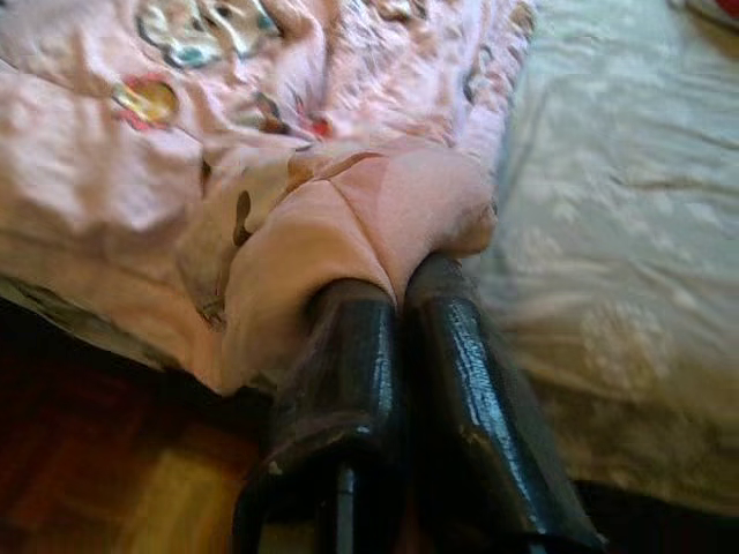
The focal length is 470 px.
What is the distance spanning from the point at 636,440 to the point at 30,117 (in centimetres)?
69.5

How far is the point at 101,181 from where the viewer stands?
1.398 ft

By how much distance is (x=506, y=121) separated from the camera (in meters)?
0.592

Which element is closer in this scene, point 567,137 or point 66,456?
point 567,137

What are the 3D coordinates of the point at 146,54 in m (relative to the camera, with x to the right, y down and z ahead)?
(-0.243, -0.246, 0.517)

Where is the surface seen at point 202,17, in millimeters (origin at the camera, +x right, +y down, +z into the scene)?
(-198, -316, 568)

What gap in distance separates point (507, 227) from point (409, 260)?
43.0 centimetres

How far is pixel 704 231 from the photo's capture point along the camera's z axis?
512 mm

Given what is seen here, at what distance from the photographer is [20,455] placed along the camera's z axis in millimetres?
814

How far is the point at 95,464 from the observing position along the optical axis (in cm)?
80.7

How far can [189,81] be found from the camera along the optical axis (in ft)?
1.637

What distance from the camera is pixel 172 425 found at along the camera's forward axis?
82.5cm

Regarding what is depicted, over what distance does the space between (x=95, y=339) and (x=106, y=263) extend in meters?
0.248

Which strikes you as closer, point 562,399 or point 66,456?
point 562,399

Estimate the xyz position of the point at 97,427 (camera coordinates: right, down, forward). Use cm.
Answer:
(-47.4, 27.6, 82.6)

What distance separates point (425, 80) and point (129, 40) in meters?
0.354

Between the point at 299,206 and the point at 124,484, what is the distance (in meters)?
0.893

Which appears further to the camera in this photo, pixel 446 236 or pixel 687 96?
pixel 687 96

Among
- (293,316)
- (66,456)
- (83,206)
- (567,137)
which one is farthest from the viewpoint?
(66,456)

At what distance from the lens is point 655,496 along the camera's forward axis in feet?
1.826

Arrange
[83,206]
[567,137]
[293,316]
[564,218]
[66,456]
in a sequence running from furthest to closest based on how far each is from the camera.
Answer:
[66,456] > [567,137] > [564,218] > [83,206] > [293,316]

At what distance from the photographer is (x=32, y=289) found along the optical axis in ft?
1.772

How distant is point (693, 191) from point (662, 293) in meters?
0.185
